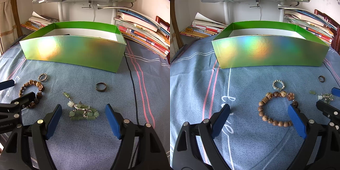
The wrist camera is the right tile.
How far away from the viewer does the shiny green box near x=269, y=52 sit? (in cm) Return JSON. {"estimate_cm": 14.5}
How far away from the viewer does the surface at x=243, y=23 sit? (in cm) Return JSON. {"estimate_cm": 23.9}
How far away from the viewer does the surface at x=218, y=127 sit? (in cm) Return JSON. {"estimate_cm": 7.0}
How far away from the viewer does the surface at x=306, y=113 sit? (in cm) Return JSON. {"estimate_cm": 10.8}
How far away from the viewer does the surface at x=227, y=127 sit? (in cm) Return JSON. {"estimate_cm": 10.2}
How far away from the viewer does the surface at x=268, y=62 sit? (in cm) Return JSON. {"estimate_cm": 16.7}
